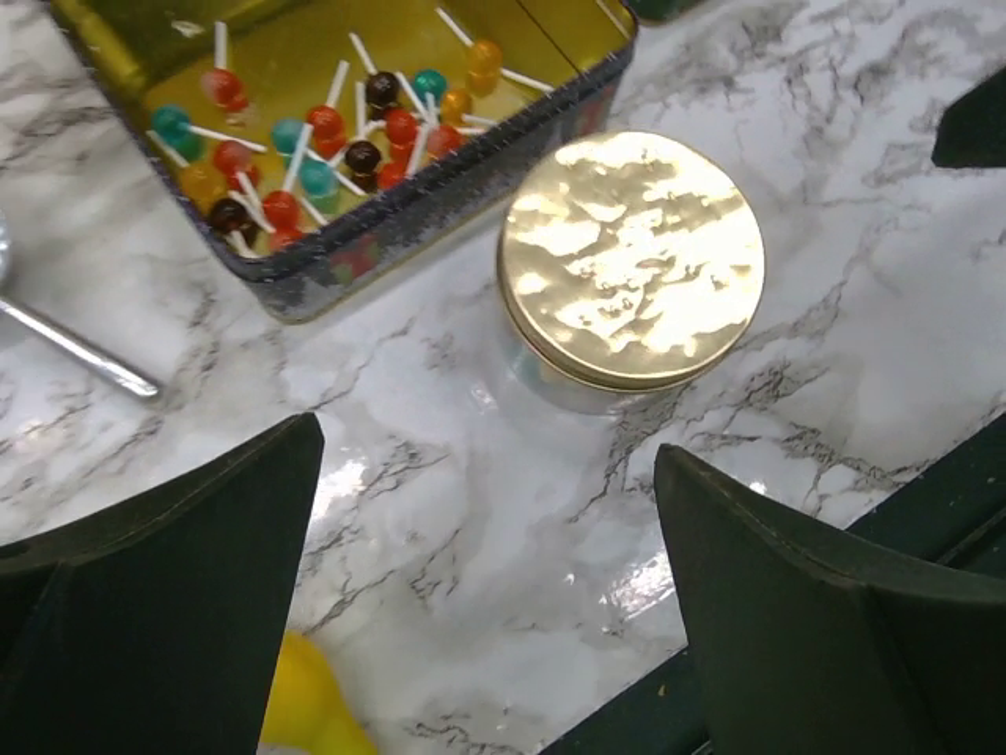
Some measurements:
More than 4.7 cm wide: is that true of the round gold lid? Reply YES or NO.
YES
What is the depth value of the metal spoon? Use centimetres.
~21.2 cm
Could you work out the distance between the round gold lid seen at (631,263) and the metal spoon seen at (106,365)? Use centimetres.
~18.1 cm
